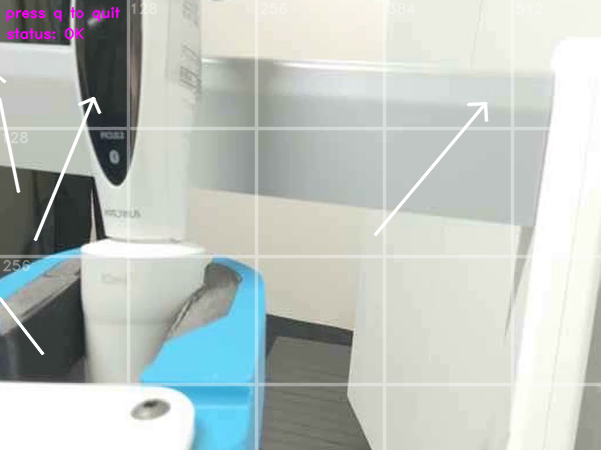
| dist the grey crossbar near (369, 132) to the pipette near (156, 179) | 91 millimetres |
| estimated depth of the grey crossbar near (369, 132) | 177 millimetres |
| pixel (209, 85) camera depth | 191 millimetres |
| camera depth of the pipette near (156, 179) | 110 millimetres |
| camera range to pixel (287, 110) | 184 millimetres |
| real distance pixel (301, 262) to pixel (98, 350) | 1013 millimetres |
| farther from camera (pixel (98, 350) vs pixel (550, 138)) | pixel (550, 138) |
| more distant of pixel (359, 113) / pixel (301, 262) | pixel (301, 262) |
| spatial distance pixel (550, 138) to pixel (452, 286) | 170 millimetres |
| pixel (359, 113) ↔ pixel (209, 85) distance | 58 millimetres |
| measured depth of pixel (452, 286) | 318 millimetres |
